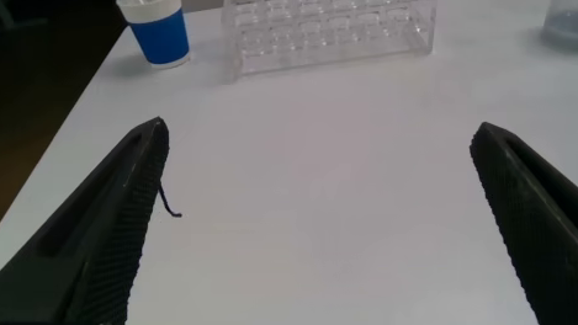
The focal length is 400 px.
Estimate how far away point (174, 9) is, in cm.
48.6
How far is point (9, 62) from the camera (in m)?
2.60
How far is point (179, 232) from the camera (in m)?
0.32
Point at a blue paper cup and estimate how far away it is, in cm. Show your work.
Position in the image: (154, 19)
Endpoints: (132, 30), (184, 21)
Apparent span = √((184 - 132)² + (30 - 21)²) = 53 px
True span ≈ 6.5 cm
Distance = focal length · true span / apparent span = 400 · 6.5 / 53 = 49.1 cm
